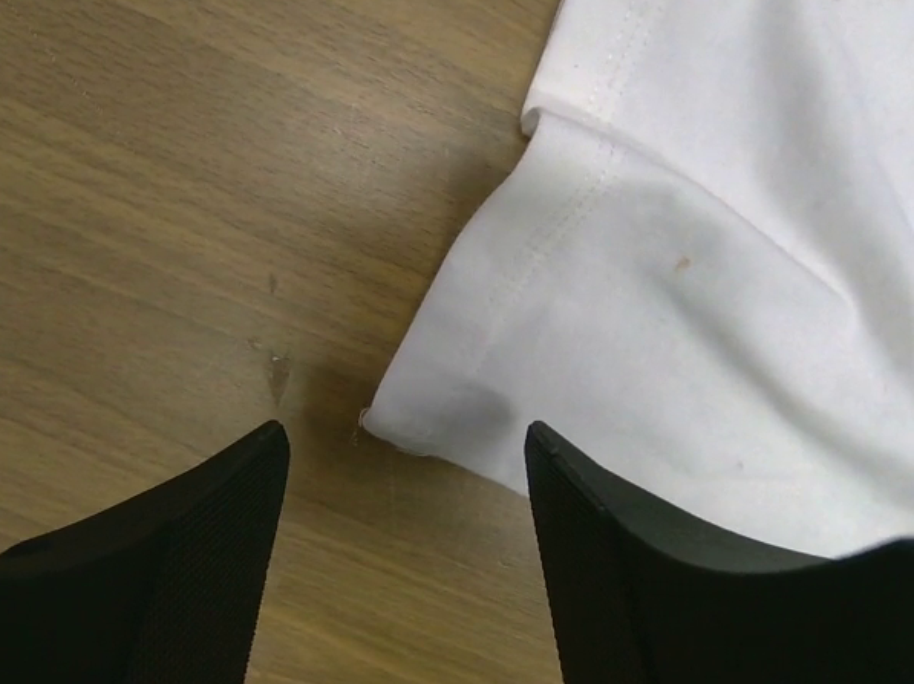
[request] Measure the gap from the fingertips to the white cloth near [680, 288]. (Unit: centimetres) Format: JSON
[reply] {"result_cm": 8.3}
